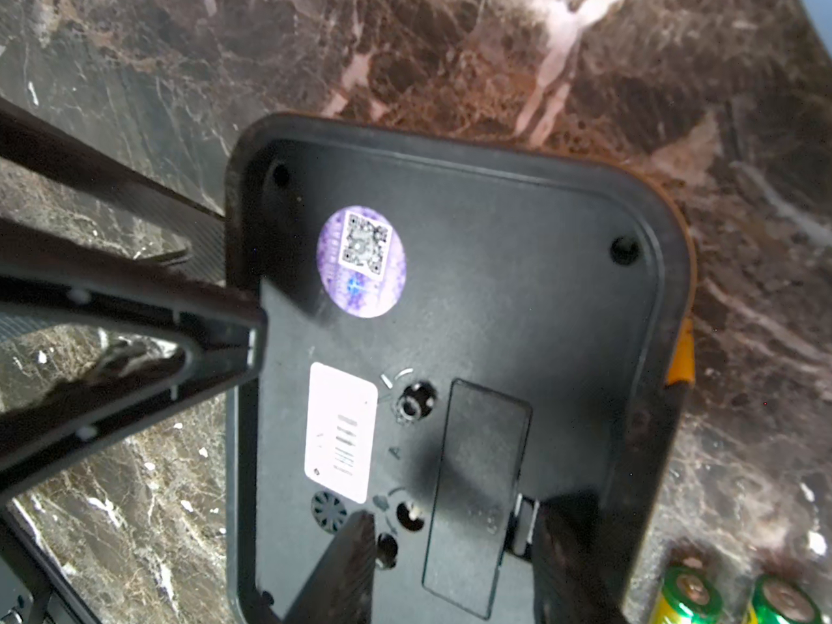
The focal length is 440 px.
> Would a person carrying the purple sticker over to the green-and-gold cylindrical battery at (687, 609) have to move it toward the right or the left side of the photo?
right
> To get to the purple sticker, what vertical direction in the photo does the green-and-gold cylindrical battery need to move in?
up
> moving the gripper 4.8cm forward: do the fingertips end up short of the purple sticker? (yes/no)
no
